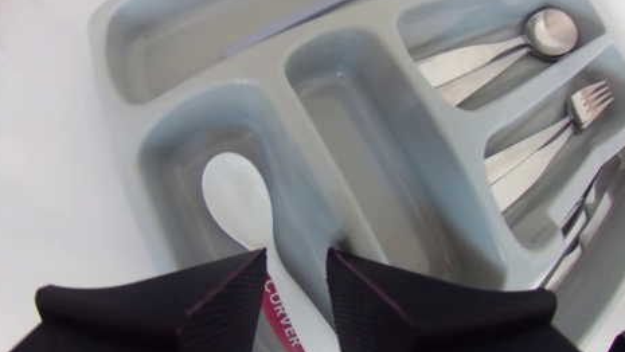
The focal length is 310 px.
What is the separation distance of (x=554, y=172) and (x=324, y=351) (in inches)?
6.73

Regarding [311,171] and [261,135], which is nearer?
[311,171]

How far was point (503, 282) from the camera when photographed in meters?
0.094

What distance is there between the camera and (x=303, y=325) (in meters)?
0.121

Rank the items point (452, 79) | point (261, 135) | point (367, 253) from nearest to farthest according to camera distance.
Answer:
point (367, 253), point (261, 135), point (452, 79)

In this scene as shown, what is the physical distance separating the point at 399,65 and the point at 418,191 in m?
0.052

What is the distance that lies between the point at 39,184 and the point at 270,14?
0.171 meters

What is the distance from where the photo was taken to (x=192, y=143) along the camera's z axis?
0.428 feet

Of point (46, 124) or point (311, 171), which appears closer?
point (311, 171)

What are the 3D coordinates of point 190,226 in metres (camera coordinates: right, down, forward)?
(-0.053, 0.022, 0.124)

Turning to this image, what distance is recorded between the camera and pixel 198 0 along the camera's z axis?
0.487 feet

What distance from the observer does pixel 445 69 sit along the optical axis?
16.1 cm

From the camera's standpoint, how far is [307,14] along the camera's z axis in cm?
16.0

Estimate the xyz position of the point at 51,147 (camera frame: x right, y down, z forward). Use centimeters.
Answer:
(-15.2, -1.7, 13.0)

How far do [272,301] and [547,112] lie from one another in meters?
0.202

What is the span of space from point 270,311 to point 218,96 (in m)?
0.092

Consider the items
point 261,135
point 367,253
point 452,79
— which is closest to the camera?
point 367,253

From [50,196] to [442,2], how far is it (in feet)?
0.758

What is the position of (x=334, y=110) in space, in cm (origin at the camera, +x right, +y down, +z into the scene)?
(1.0, -3.0, 14.0)

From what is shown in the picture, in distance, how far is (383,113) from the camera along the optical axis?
12.5cm

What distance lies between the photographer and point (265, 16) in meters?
0.159

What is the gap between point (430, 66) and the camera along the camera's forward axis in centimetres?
16.0

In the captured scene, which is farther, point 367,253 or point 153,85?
point 153,85
